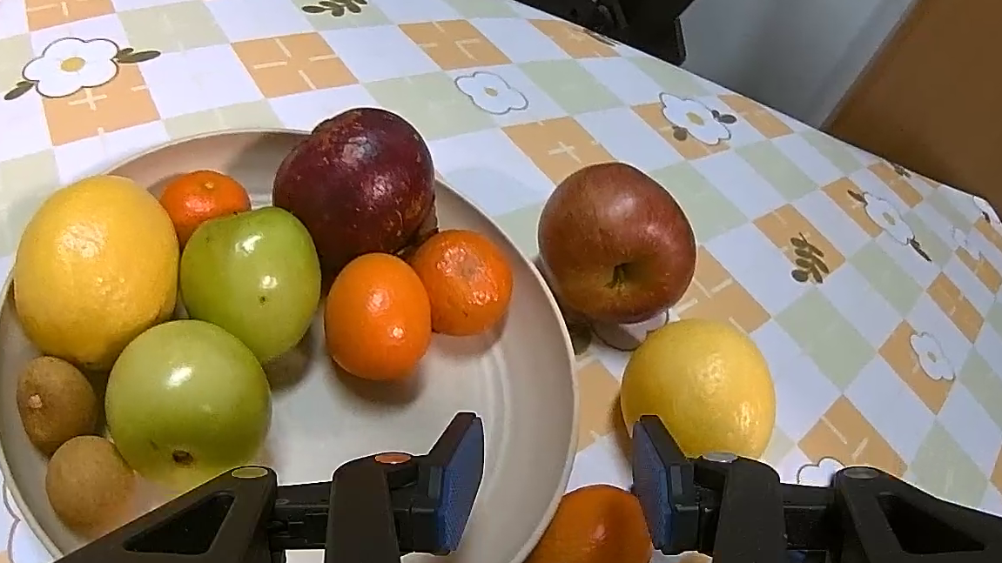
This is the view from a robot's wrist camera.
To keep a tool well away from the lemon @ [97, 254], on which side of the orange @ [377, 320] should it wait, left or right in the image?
right
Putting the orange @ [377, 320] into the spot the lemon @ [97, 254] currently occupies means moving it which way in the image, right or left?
left
